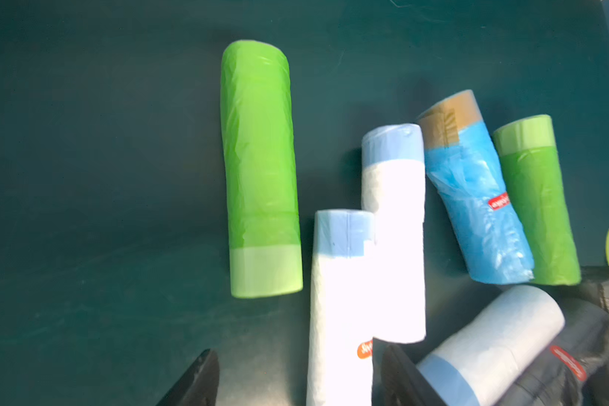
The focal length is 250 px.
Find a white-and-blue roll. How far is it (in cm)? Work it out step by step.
Pixel: (340, 372)
Edge pixels: (310, 312), (370, 314)
Span in pixels = √((370 − 310)² + (314 − 312)²) = 60 px
Real span ≈ 3.6 cm
Depth = focal length × real span / span in pixels = 250 × 3.6 / 60 = 15.0 cm
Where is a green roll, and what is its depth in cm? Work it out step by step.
Pixel: (256, 105)
Edge pixels: (252, 41), (267, 295)
Span in pixels = √((267 − 252)² + (295 − 41)²) = 254 px
Real span ≈ 14.3 cm
Depth = focal length × real span / span in pixels = 250 × 14.3 / 254 = 14.1 cm
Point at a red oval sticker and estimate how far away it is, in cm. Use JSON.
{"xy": [556, 350], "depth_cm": 21.3}
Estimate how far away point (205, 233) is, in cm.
17.4
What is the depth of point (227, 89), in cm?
15.3
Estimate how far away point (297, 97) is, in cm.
20.6
